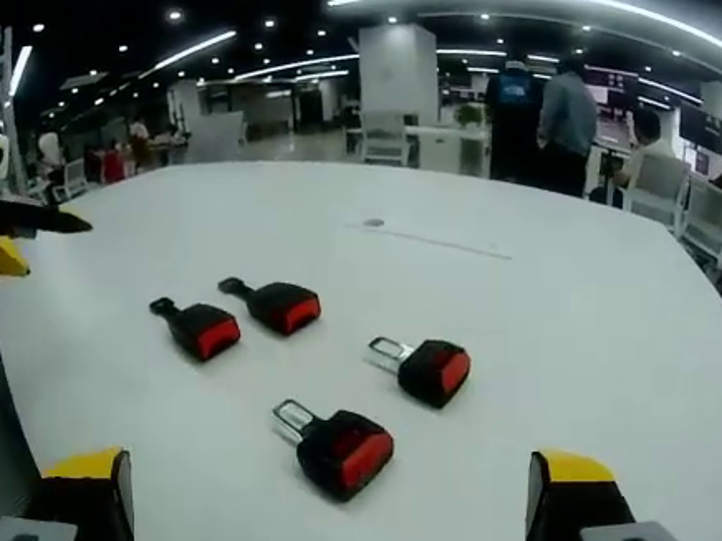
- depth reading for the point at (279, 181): 101.9 centimetres
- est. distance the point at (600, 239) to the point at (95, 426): 95.6 centimetres
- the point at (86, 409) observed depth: 22.5 centimetres
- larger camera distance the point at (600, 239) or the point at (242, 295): the point at (600, 239)
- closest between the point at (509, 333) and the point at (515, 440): the point at (515, 440)
